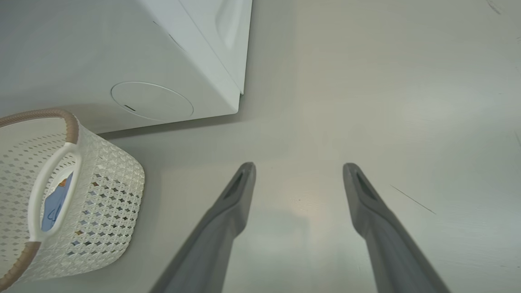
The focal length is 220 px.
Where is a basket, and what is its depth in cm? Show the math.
Position in the image: (90, 199)
Endpoints: (72, 114), (72, 275)
Apparent size = 275 - 114 = 161 px
Real size: about 21.7 cm
Distance from the camera = focal length * real size / apparent size = 220 * 21.7 / 161 = 29.7 cm
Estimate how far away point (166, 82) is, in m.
0.306
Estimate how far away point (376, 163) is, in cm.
33.2
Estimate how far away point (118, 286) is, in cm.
35.5
